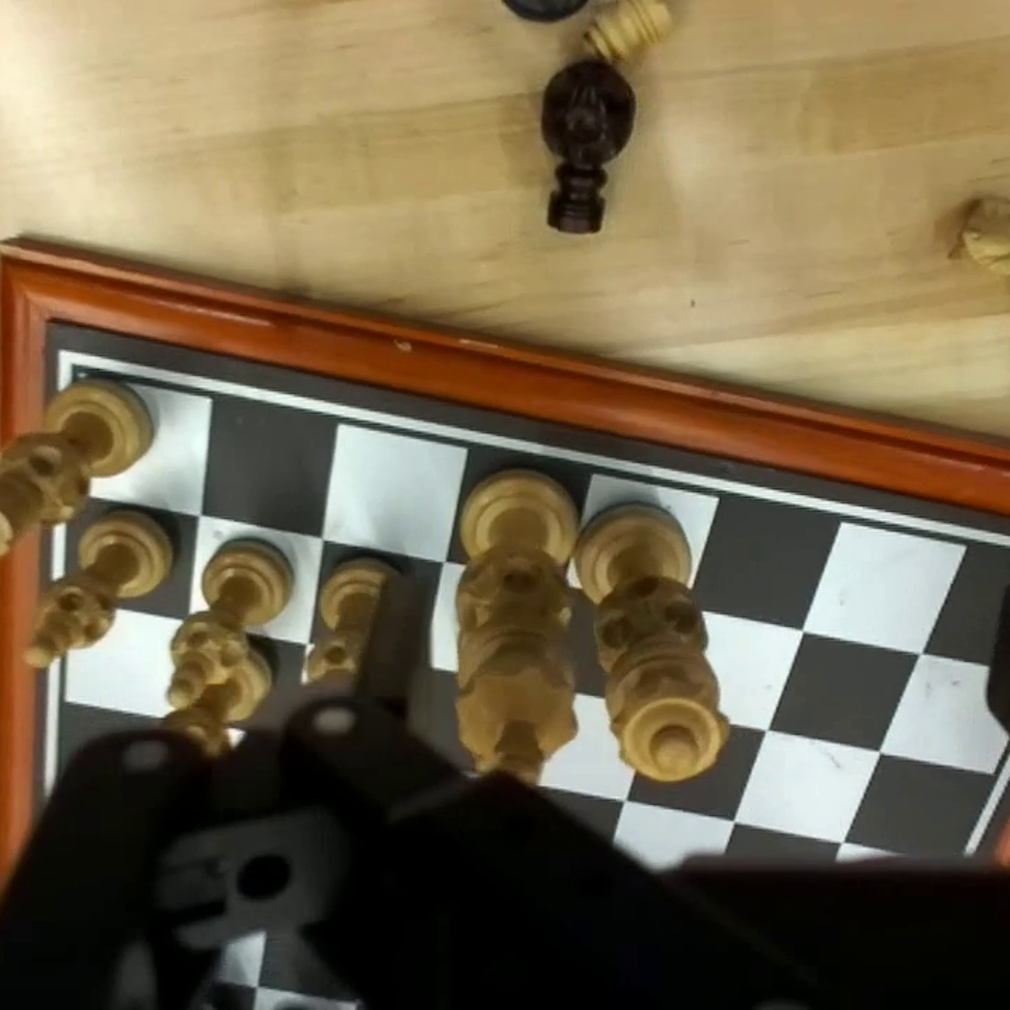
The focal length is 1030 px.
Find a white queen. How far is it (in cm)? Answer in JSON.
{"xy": [667, 647], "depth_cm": 24.8}
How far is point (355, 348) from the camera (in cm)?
30.6
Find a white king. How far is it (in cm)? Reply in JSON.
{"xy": [515, 619], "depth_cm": 24.7}
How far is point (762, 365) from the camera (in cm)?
32.1
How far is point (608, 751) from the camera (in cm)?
35.6
